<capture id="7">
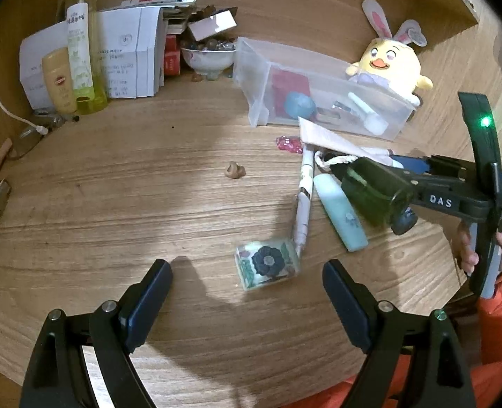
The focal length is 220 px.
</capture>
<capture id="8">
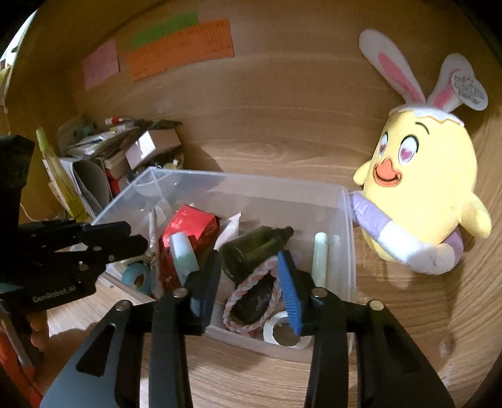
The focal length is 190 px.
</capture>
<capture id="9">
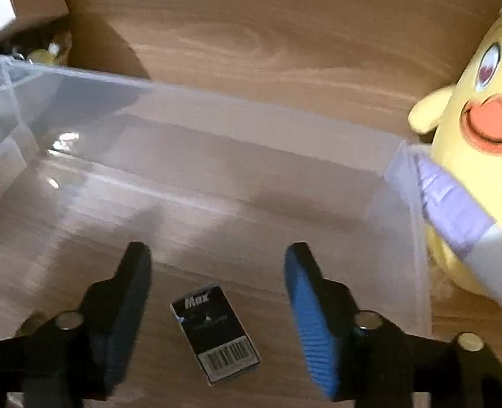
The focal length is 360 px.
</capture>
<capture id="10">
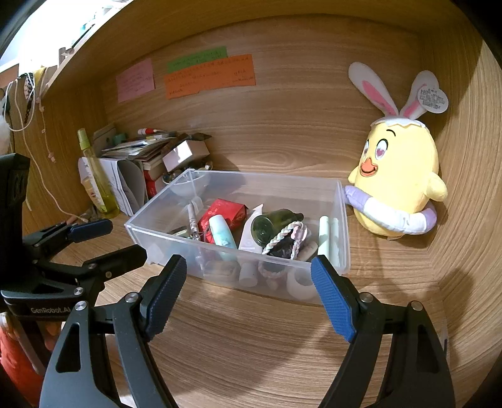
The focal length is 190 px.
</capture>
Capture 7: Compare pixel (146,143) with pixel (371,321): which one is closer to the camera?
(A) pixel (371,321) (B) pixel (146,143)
(A)

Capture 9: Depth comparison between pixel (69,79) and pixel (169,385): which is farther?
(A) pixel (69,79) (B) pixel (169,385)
(A)

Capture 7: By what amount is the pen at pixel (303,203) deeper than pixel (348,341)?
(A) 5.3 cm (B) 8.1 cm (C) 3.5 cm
(A)

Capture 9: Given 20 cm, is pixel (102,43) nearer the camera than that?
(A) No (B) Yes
(A)

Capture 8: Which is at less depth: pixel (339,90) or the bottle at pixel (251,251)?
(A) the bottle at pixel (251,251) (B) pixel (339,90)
(A)

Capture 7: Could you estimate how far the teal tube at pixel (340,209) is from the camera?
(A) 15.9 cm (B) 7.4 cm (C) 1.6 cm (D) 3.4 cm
(A)

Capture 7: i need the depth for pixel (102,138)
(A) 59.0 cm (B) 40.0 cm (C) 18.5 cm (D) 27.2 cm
(C)

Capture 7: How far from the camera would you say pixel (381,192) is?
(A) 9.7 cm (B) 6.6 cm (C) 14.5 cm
(C)

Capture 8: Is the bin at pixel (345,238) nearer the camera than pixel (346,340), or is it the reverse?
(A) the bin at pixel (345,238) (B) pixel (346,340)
(B)

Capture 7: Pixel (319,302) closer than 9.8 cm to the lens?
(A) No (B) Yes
(A)

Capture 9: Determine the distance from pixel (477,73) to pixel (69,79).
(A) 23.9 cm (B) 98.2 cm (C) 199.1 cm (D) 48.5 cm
(A)

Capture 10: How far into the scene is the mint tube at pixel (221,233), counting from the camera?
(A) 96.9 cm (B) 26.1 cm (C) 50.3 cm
(B)

